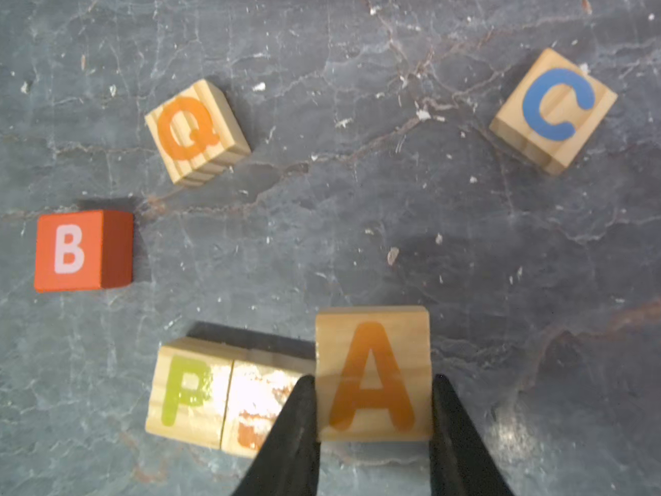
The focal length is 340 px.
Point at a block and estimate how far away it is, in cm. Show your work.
Pixel: (374, 367)
Edge pixels: (315, 374), (431, 373)
Size in the image = √((431 - 315)² + (374 - 373)²) = 116 px
Actual size ≈ 3.1 cm
Depth = focal length × actual size / size in the image = 340 × 3.1 / 116 = 9.1 cm
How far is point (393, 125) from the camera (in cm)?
14.3
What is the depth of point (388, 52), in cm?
14.6
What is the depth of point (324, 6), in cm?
15.2
